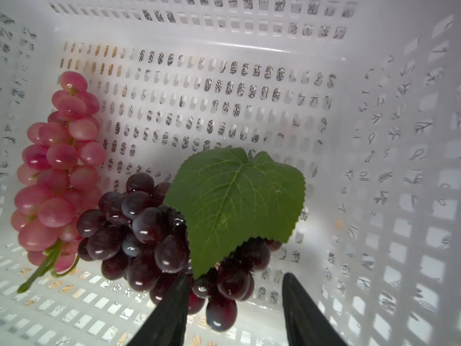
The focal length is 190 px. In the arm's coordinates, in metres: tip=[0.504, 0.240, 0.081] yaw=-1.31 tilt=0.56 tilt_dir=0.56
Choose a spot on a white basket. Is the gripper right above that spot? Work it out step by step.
White basket: pixel (427, 51)
Going straight down, the gripper lands at: (236, 277)
Error right in the picture: about 0.092 m
Error up in the picture: about 0.106 m
Picture right, in the arm's axes = (cos(yaw), sin(yaw)) = (cos(-1.31), sin(-1.31)) = (0.258, -0.966)
Picture up, in the arm's axes = (-sin(yaw), cos(yaw)) = (0.966, 0.258)
Move = error right * picture right + error up * picture up = 0.092 * (0.258, -0.966) + 0.106 * (0.966, 0.258) = (0.126, -0.062) m
New position = tip + move = (0.504, 0.240) + (0.126, -0.062) = (0.630, 0.178) m
Distance to move = sqrt(0.126^2 + (-0.062)^2) = 0.140 m
Lined up (within 0.02 m)? 0.140 >= 0.02, so no
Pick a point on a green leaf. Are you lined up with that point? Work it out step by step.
Green leaf: pixel (237, 198)
Going straight down, the gripper lands at: (236, 277)
Error right in the picture: about 0.002 m
Error up in the picture: about 0.039 m
Picture right, in the arm's axes = (cos(yaw), sin(yaw)) = (cos(-1.31), sin(-1.31)) = (0.258, -0.966)
Picture up, in the arm's axes = (-sin(yaw), cos(yaw)) = (0.966, 0.258)
Move = error right * picture right + error up * picture up = 0.002 * (0.258, -0.966) + 0.039 * (0.966, 0.258) = (0.038, 0.008) m
New position = tip + move = (0.504, 0.240) + (0.038, 0.008) = (0.542, 0.248) m
Distance to move = sqrt(0.038^2 + 0.008^2) = 0.039 m
Lined up (within 0.02 m)? 0.039 >= 0.02, so no
